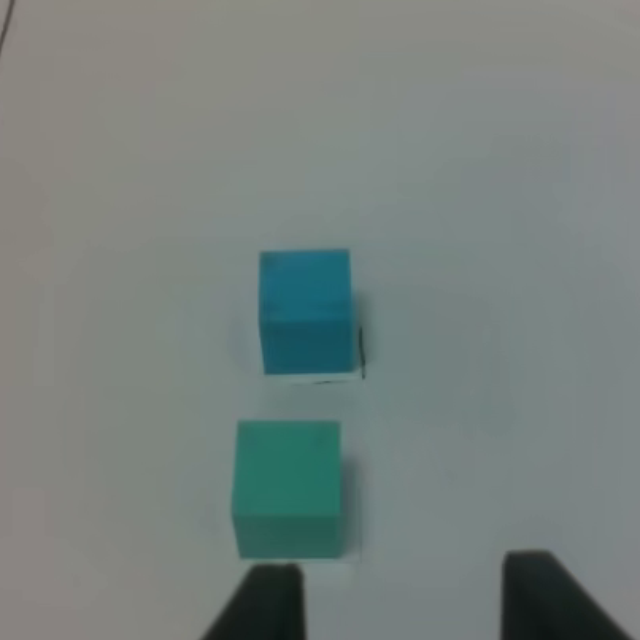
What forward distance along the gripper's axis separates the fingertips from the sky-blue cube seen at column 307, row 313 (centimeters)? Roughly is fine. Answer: 29
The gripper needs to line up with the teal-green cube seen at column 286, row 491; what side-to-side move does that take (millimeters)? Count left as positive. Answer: +24
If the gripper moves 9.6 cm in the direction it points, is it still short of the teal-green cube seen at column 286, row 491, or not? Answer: Yes
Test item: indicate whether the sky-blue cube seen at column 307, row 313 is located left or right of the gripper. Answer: left
